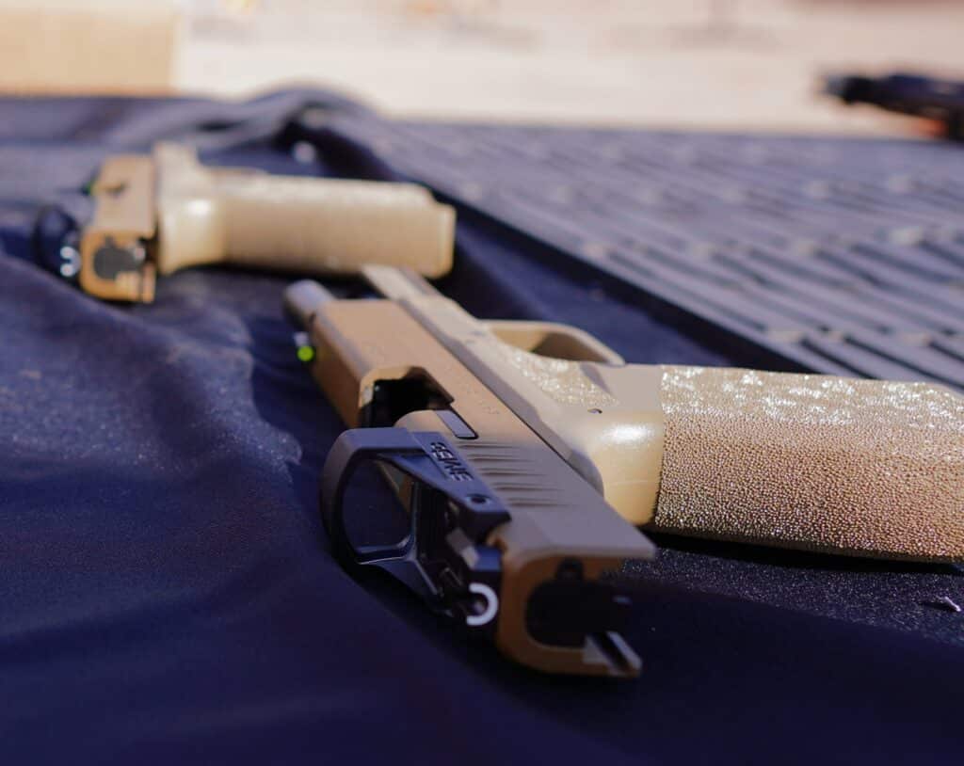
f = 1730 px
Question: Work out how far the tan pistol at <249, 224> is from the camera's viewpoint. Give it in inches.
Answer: around 23.4 inches

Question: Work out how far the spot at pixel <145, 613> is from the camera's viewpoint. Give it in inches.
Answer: around 15.4 inches

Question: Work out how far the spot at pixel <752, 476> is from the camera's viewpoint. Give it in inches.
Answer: around 16.3 inches

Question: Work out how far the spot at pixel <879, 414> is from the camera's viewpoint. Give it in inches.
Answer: around 16.6 inches

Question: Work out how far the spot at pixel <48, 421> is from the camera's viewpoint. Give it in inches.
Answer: around 18.6 inches

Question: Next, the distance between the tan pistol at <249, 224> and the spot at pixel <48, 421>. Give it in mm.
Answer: around 143 millimeters

